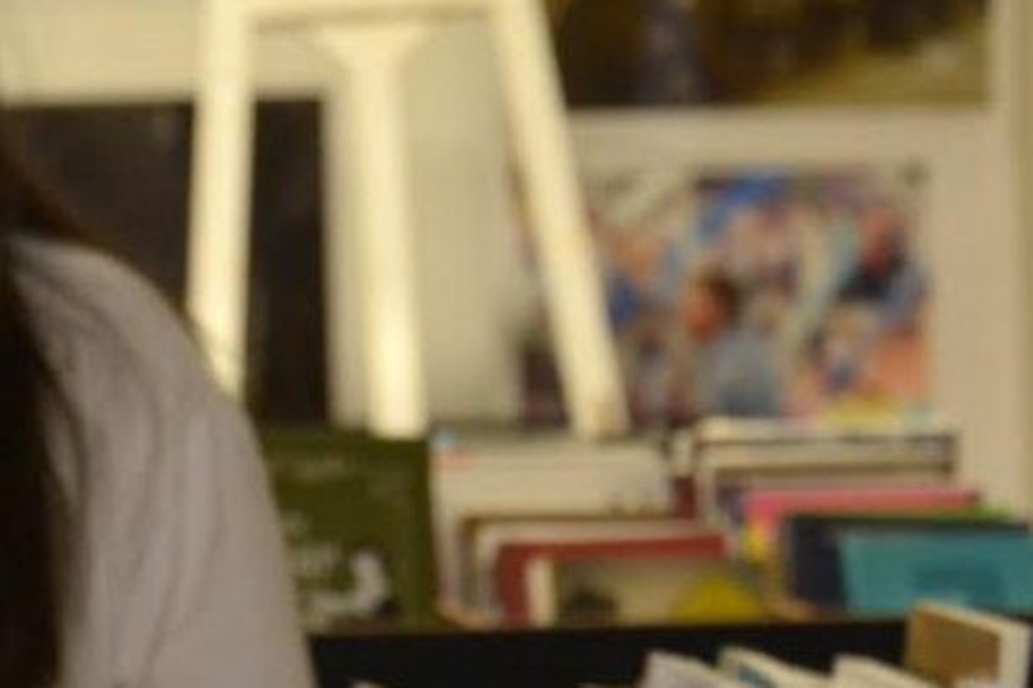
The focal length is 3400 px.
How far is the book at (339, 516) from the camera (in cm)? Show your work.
Edge pixels: (349, 430), (349, 629)
True span ≈ 17.3 cm
Apparent span = 629 − 430 = 199 px
Depth = focal length × true span ÷ apparent span = 3400 × 17.3 ÷ 199 = 295.6 cm
